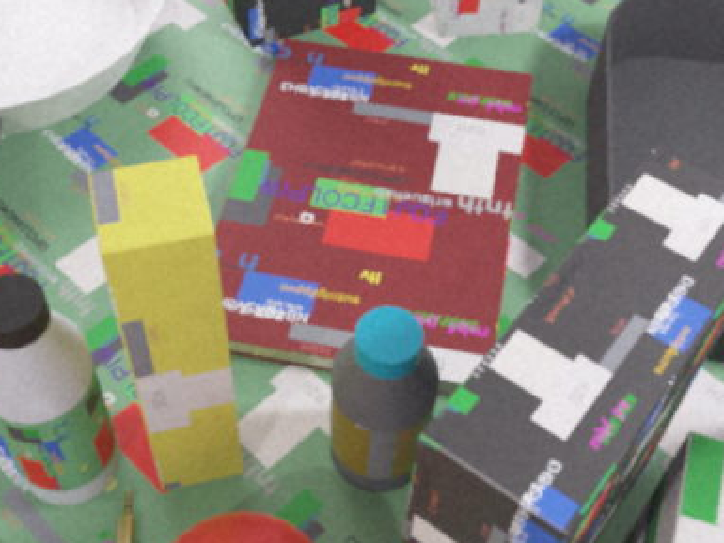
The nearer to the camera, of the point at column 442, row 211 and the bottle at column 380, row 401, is the bottle at column 380, row 401.
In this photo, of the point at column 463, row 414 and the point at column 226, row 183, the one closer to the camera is the point at column 463, row 414.
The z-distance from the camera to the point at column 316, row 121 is 66.1 centimetres.
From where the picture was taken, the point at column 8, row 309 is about 41.4 centimetres away.
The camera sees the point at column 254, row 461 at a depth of 52.9 centimetres.
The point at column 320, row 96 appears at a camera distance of 67.5 centimetres.
